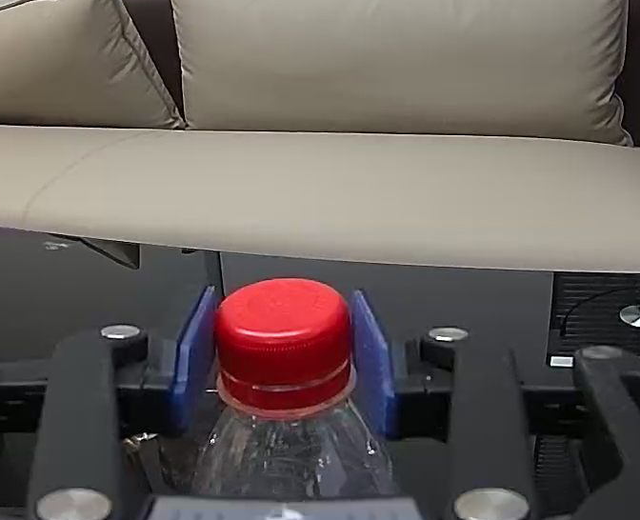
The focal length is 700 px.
point x=598, y=61 distance to camera: 1.197 m.
red cap pixel: x=283, y=328
distance point x=522, y=300 to point x=326, y=108: 0.862 m.
